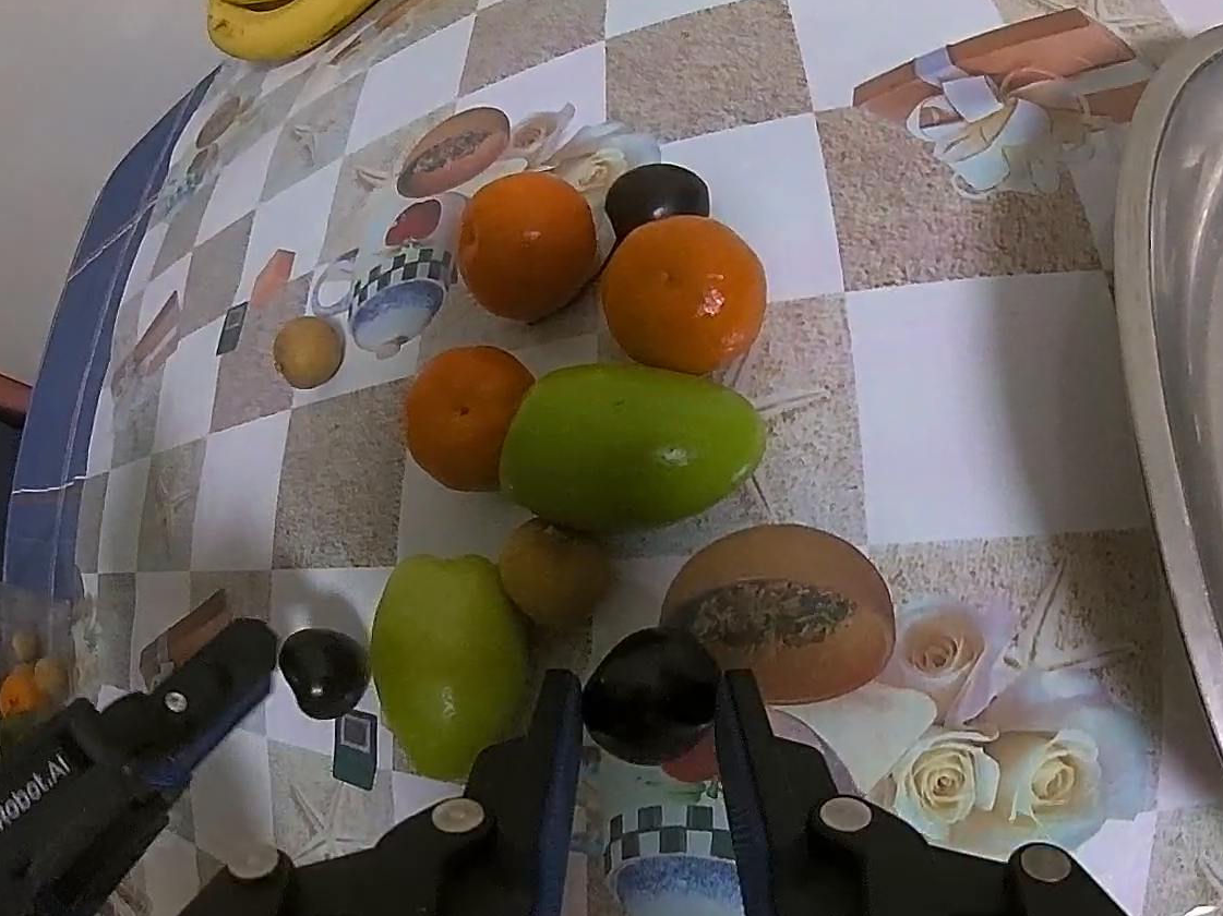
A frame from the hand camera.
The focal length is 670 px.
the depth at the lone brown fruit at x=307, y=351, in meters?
Depth: 0.202 m.

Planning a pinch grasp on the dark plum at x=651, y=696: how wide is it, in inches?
Looks like 1.1 in.

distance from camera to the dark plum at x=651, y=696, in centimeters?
I'd say 11.7 cm.

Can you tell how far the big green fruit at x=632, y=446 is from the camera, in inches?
About 5.2 in from the camera.

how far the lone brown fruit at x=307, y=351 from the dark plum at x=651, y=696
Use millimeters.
That's roughly 169 mm.

